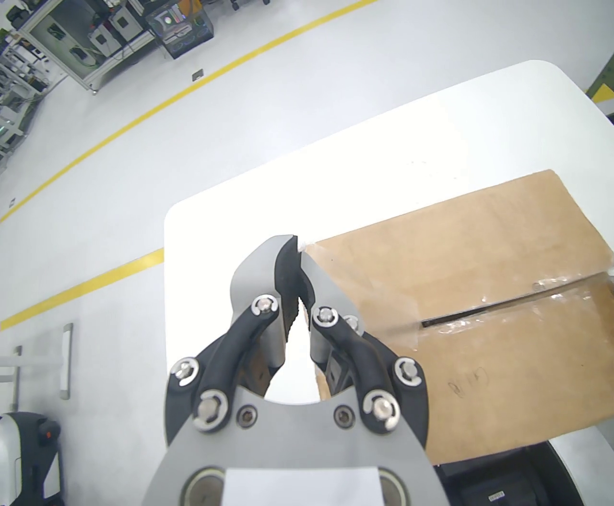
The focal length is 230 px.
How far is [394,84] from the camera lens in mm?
1285

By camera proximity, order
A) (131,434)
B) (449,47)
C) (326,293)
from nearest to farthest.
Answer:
(326,293), (131,434), (449,47)

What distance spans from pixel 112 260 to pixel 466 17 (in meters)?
2.838

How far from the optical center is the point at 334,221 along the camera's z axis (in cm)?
46.6

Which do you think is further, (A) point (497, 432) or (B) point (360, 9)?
(B) point (360, 9)

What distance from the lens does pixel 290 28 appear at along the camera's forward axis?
1.709 m

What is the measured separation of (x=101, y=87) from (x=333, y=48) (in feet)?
8.811

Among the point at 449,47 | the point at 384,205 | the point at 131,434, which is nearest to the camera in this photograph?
the point at 384,205

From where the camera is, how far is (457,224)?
0.794 feet

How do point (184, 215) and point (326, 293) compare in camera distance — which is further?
point (184, 215)

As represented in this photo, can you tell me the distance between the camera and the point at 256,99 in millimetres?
1564

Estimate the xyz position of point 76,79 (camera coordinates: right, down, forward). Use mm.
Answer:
(-2433, -1923, 2242)

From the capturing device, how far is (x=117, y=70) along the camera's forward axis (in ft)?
7.870

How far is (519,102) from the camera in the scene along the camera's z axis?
1.367 feet

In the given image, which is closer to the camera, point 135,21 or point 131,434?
point 131,434

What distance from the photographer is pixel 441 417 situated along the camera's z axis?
19.9cm

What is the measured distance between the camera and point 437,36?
1.304 meters

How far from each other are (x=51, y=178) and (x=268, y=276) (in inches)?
130.96

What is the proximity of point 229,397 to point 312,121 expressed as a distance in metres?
1.559

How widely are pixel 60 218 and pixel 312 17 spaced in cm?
270.1

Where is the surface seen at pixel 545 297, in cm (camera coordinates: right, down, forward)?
(23.1, 4.0, 19.8)

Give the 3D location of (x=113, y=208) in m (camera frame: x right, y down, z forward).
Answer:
(-1.410, -0.354, 1.681)

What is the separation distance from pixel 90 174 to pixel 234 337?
2.691 metres
